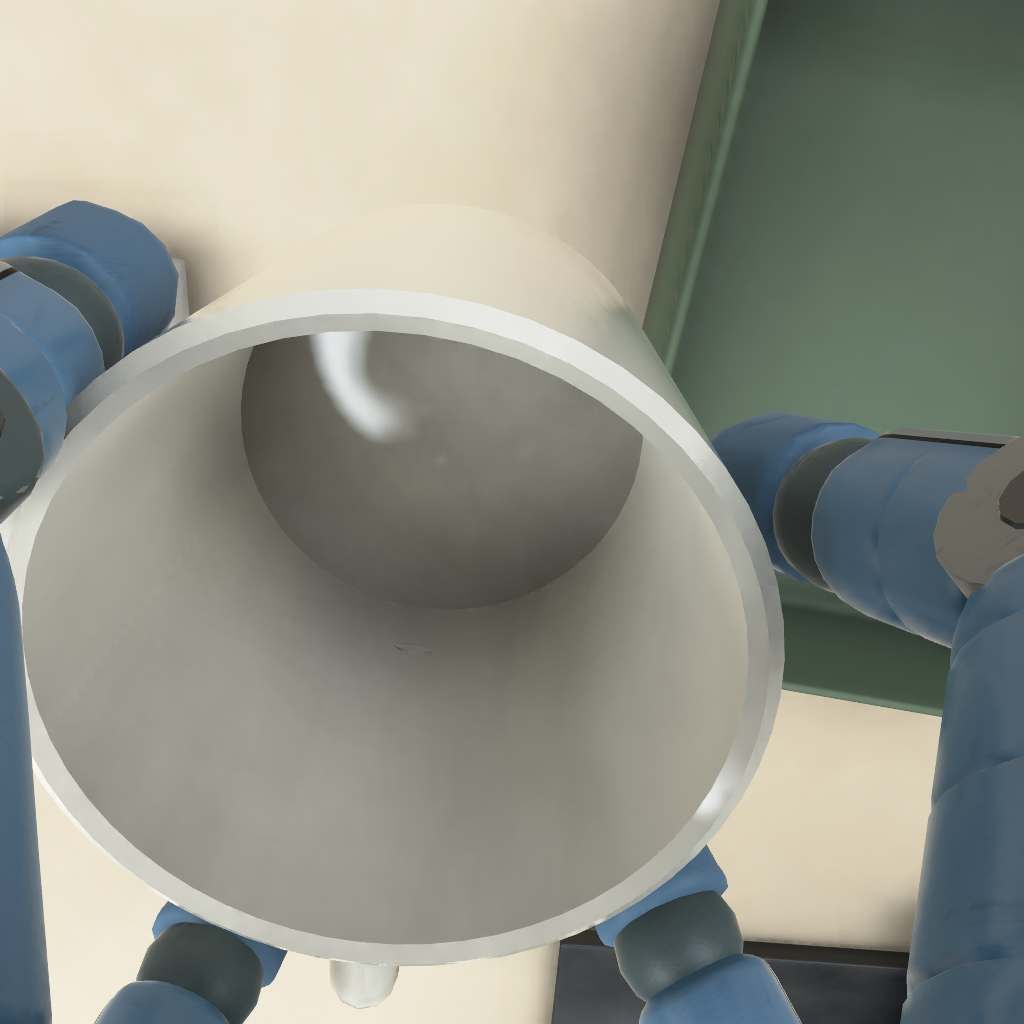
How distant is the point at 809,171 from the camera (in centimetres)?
34.1

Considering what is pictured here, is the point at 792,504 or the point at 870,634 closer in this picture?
the point at 792,504

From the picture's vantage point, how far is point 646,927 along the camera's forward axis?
13.7 centimetres

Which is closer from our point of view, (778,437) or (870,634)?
(778,437)

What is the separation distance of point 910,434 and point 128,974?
0.556 m

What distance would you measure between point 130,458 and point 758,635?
0.083 m

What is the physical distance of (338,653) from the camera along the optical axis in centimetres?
17.8

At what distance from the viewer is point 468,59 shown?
33.4cm

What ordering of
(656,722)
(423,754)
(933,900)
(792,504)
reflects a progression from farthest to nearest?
(423,754) → (656,722) → (792,504) → (933,900)

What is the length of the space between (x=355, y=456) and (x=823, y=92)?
24.1 cm

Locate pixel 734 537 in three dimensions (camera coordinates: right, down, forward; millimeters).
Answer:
(23, 3, 99)

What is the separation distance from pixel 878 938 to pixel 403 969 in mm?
251

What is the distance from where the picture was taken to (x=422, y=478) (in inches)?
7.43

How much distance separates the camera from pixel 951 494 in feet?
0.286

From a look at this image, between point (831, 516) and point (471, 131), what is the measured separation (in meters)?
0.282

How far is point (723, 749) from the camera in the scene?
4.49 inches

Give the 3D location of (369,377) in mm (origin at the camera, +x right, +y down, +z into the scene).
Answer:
(-27, -26, 180)

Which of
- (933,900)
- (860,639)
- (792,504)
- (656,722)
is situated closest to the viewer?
(933,900)

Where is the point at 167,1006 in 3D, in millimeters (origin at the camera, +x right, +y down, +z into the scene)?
(-49, 71, 136)

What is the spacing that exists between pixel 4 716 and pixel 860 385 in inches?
14.12

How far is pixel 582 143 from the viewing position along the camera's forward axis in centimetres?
34.3

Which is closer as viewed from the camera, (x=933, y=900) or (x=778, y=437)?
(x=933, y=900)

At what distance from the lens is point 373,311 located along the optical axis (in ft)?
0.294
